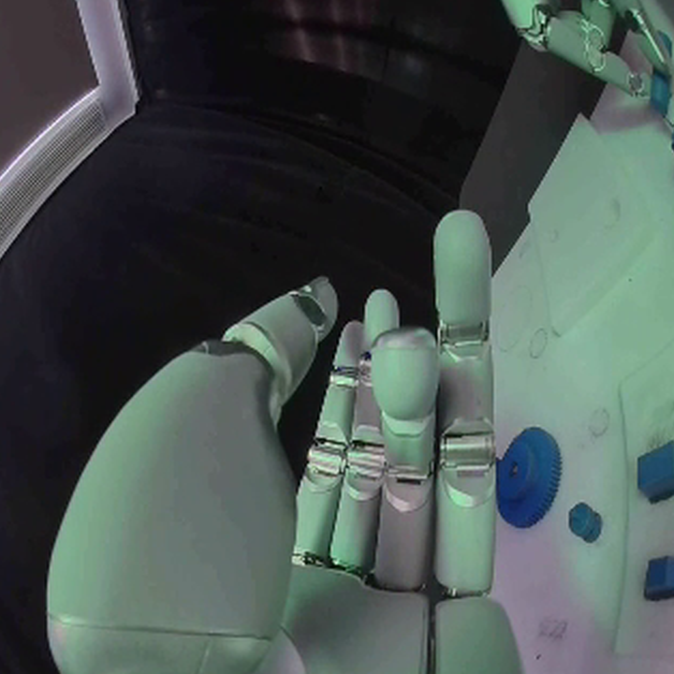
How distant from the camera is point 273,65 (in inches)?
41.20

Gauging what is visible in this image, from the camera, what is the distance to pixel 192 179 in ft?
3.084

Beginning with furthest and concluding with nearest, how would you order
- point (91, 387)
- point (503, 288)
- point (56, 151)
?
point (56, 151), point (91, 387), point (503, 288)

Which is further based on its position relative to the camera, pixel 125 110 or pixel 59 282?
pixel 125 110

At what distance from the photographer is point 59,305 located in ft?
2.095

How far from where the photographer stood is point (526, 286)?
286 mm

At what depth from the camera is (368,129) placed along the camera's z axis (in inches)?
45.24

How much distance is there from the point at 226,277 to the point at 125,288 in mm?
309

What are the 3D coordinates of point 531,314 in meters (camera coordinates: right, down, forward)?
(0.194, -0.024, 0.264)

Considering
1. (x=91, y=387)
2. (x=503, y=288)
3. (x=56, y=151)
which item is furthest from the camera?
(x=56, y=151)

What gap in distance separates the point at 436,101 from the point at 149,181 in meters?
1.109

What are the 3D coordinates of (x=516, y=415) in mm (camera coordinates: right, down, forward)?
(163, 49, 238)

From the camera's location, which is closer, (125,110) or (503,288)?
(503,288)

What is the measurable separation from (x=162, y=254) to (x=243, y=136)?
0.595m

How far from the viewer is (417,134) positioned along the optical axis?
43.22 inches

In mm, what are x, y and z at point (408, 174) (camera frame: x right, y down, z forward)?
(304, -525, 1141)

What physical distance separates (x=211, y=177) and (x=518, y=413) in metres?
1.072

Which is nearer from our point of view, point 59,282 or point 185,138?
point 59,282

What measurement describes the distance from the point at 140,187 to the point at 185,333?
627 millimetres

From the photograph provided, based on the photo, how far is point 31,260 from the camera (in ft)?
2.280

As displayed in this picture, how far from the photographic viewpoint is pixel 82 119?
0.949 meters

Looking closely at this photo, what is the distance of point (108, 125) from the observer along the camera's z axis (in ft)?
3.595

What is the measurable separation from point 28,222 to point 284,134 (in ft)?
3.859
